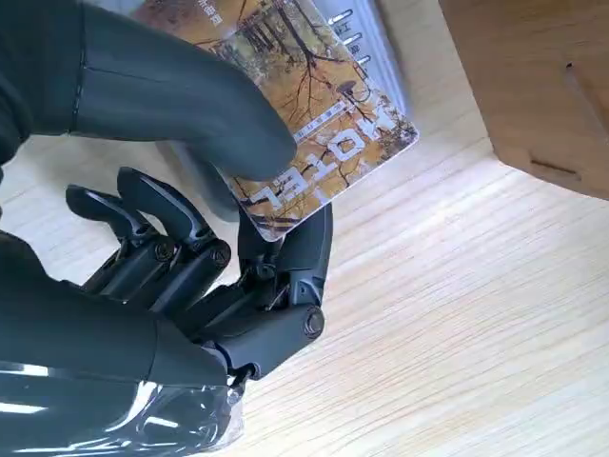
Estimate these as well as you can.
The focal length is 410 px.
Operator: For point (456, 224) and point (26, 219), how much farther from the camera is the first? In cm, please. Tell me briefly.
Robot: The difference in camera distance, point (456, 224) minus point (26, 219), is 3.6 cm.
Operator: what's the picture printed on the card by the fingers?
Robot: bare trees in an autumn scene
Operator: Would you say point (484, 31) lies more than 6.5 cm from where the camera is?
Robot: Yes.
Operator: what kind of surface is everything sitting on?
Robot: a light wood-grain tabletop
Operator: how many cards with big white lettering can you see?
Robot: just one
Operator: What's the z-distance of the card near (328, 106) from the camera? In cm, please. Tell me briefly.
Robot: Seen from the camera, the card near (328, 106) lies at a depth of 12.3 cm.
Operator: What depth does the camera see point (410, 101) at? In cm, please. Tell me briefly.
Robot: Point (410, 101) has a depth from the camera of 18.1 cm.
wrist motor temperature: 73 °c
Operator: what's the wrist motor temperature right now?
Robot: the wrist motor is at 73 °c.
